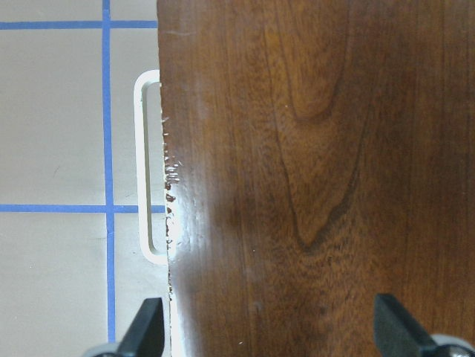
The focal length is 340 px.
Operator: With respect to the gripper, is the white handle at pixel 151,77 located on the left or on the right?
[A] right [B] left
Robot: [B] left
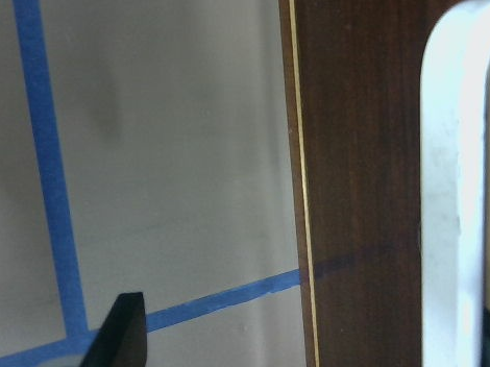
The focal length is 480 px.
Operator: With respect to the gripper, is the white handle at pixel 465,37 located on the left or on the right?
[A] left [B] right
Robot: [B] right
